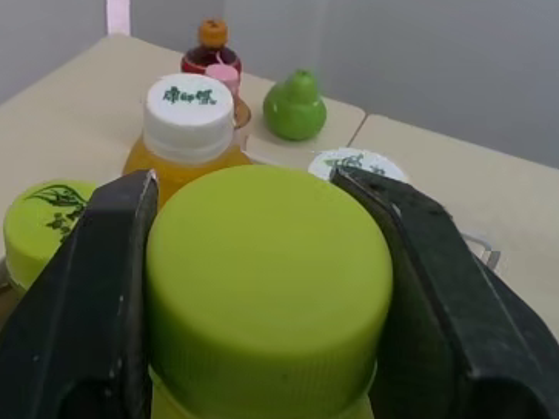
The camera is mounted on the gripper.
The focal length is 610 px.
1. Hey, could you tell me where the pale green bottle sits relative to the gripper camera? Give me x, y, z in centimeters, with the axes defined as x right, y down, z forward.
(0.9, 1.7, 7.1)
